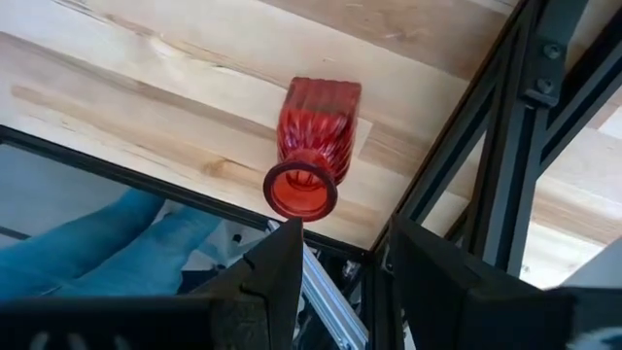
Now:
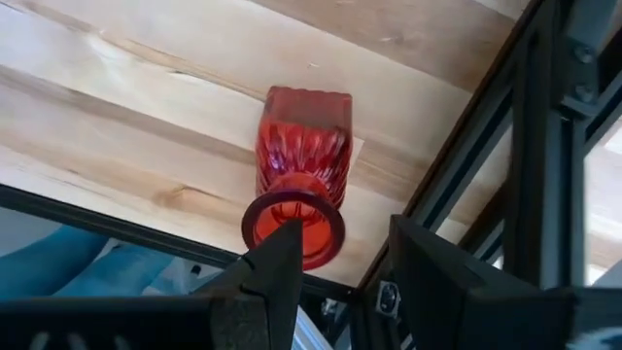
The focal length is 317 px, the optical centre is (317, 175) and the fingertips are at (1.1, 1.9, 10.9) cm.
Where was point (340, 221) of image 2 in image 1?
[335, 185]
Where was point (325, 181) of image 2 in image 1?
[326, 156]
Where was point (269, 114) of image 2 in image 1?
[290, 100]
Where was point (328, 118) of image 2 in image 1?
[337, 104]
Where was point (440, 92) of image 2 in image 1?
[441, 81]
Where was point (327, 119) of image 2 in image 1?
[336, 104]
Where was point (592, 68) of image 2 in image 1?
[557, 63]
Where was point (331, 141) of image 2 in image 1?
[335, 124]
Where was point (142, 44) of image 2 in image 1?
[192, 44]
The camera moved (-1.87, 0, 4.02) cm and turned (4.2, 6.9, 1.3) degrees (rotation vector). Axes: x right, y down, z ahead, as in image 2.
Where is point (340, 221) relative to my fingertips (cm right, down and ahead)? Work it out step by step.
Match in image 1: (335, 185)
Lens distortion: small
Without the rotation = (335, 185) rotated by (-4.2, -6.9, -1.3) degrees = (297, 208)
Shift in x = 297 - 340 = -43 px
Pixels from centre = 297 - 317 = -20 px
Depth = (focal length * move right - pixels from centre * move ahead) / shift = (317 * (-1.87) - (-20) * 4.02) / (-43) = (-592.79 - (-80.4)) / (-43) = -512.39 / (-43) = 11.9 cm
Right of the camera = (x - centre x) * depth / focal length = (340 - 317) * 11.9 / 317 = 0.9 cm
Down from the camera = (y - centre y) * depth / focal length = (221 - 175) * 11.9 / 317 = 1.7 cm
From the fingertips = (right, down, depth) - fingertips = (0.9, 1.7, 11.9) - (1.1, 1.9, 10.9) = (-0.2, -0.2, 1.0) cm
Would closing now pinch that exact spot? maybe
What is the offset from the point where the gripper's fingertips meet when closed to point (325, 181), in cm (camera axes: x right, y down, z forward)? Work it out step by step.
Match in image 1: (326, 156)
Lens distortion: small
Without the rotation = (326, 156) rotated by (-4.2, -6.9, -1.3) degrees = (288, 179)
Shift in x = 288 - 325 = -37 px
Pixels from centre = 288 - 317 = -29 px
Depth = (focal length * move right - pixels from centre * move ahead) / shift = (317 * (-1.87) - (-29) * 4.02) / (-37) = (-592.79 - (-116.58)) / (-37) = -476.21 / (-37) = 12.9 cm
Right of the camera = (x - centre x) * depth / focal length = (325 - 317) * 12.9 / 317 = 0.3 cm
Down from the camera = (y - centre y) * depth / focal length = (181 - 175) * 12.9 / 317 = 0.2 cm
From the fingertips = (right, down, depth) - fingertips = (0.3, 0.2, 12.9) - (1.1, 1.9, 10.9) = (-0.8, -1.7, 2.0) cm
Would closing now pinch that exact spot? no
